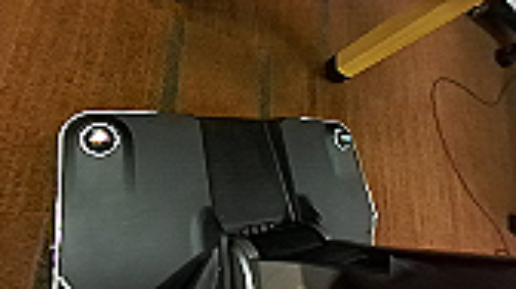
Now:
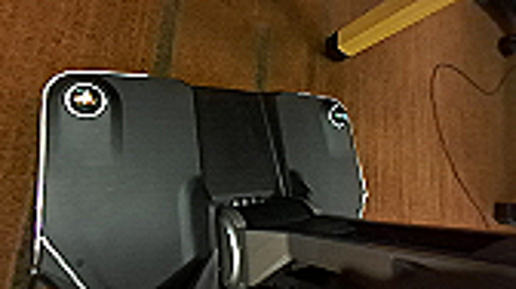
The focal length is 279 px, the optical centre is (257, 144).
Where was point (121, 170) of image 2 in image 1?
[134, 205]
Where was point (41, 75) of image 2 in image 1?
[54, 113]
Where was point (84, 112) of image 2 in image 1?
[99, 150]
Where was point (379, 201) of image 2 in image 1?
[390, 219]
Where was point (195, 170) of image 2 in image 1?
[205, 201]
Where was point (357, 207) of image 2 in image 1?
[368, 229]
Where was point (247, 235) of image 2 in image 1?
[259, 265]
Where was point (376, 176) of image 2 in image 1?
[384, 195]
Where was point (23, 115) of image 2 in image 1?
[37, 153]
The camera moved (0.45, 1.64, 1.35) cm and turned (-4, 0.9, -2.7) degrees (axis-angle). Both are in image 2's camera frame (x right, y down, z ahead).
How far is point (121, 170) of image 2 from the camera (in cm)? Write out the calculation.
Match in image 1: (134, 205)
Lens distortion: small
Without the rotation = (134, 205) rotated by (4, -0.9, 2.7) degrees = (128, 179)
Disparity in y = 179 - 170 = 9 px, too small to triangulate
Depth by eye: about 42.7 cm
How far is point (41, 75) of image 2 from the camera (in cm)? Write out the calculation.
Match in image 1: (54, 113)
Lens distortion: small
Without the rotation = (54, 113) rotated by (4, -0.9, 2.7) degrees = (47, 83)
Disparity in y = 83 - 75 = 8 px, too small to triangulate
Depth by eye: about 64.7 cm
